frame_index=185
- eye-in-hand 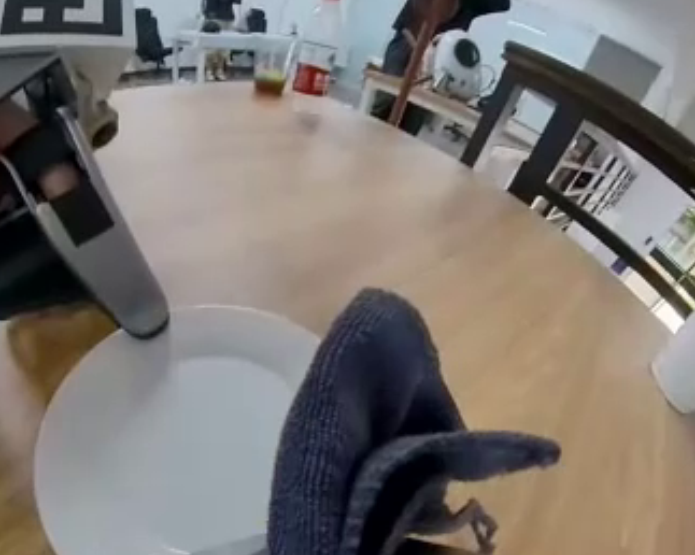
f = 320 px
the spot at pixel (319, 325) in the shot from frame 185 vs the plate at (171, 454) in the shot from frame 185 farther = spot at pixel (319, 325) in the shot from frame 185
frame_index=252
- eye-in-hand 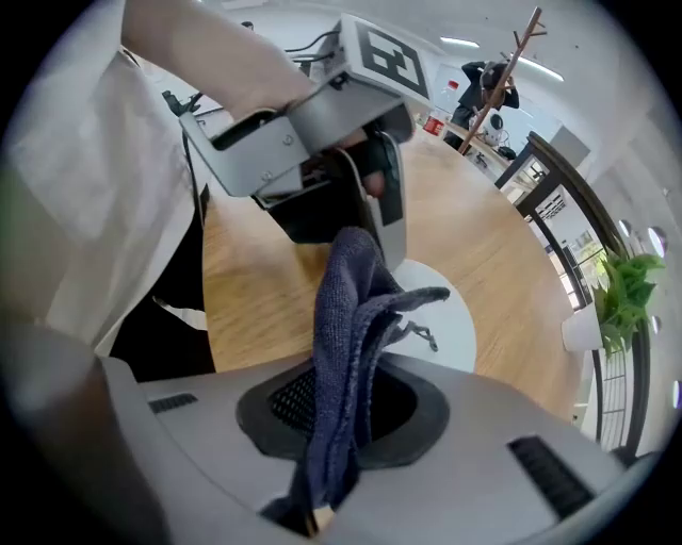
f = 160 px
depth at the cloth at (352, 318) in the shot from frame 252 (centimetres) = 7.7
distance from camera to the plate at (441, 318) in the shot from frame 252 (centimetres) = 14.7
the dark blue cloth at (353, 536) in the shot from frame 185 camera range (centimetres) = 5.7
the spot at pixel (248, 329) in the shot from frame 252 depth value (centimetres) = 12.2
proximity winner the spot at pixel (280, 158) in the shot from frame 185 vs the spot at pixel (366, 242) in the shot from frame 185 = spot at pixel (366, 242) in the shot from frame 185
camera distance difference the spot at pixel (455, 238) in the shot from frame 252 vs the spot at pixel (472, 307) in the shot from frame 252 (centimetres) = 4.9
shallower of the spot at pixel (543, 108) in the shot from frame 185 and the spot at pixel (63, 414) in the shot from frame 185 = spot at pixel (63, 414) in the shot from frame 185
